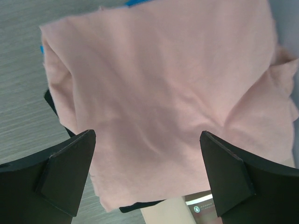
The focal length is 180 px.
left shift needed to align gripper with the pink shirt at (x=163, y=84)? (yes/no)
No.
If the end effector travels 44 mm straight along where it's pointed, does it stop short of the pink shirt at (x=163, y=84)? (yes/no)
Yes.
